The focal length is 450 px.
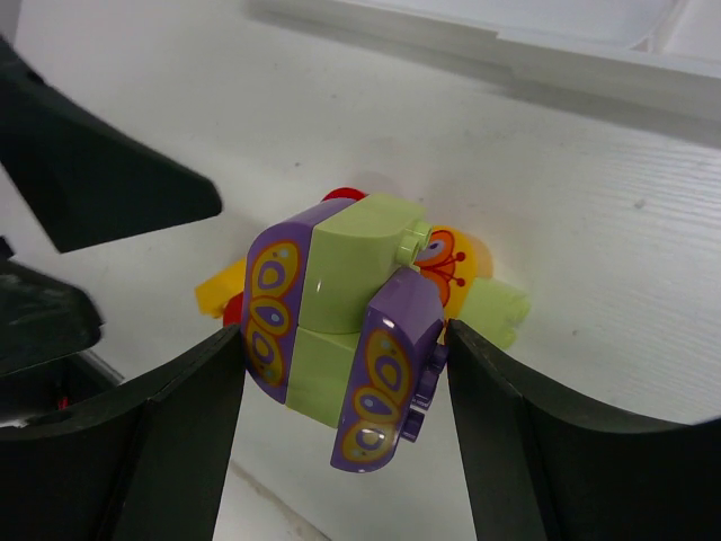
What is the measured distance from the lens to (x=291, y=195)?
0.962 feet

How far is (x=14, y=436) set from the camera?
0.059 meters

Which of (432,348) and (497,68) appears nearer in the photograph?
(432,348)

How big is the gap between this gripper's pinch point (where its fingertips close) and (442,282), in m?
0.073

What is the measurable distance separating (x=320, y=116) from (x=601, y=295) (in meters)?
0.192

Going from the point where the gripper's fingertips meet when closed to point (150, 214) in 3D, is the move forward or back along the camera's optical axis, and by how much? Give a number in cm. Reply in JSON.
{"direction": "forward", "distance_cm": 1.9}

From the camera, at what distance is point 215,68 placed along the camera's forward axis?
33.3 cm

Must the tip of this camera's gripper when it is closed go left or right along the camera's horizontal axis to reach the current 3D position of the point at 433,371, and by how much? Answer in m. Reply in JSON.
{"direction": "right", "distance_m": 0.026}

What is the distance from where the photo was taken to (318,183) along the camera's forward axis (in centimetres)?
28.2

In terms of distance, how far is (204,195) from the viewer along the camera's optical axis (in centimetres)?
16.5

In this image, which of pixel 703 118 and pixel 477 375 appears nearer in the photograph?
pixel 477 375

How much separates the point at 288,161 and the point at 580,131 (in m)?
0.175

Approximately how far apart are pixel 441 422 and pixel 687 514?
0.204 meters

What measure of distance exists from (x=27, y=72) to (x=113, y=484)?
16.1cm

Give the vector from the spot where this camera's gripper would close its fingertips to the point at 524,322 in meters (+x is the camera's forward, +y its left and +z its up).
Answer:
(0.069, -0.085, -0.005)

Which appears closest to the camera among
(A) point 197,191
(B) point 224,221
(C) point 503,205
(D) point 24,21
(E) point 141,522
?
(E) point 141,522

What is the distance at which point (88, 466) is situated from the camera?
0.202 feet

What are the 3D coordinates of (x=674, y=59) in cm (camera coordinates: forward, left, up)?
(15.4, -10.9, 7.5)

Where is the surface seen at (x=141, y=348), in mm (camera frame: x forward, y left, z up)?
(372, 186, -63)

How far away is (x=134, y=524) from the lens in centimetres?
7.4

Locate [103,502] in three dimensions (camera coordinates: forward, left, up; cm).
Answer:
(6.5, 3.8, -3.4)

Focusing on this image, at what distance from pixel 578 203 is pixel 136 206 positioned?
19.1cm

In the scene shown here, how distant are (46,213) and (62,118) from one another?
0.129 ft

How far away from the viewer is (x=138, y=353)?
373 mm

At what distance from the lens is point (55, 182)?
0.534 ft

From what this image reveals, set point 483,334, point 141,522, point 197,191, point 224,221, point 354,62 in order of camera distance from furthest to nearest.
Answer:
1. point 224,221
2. point 354,62
3. point 483,334
4. point 197,191
5. point 141,522

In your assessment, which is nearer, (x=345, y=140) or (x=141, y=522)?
(x=141, y=522)
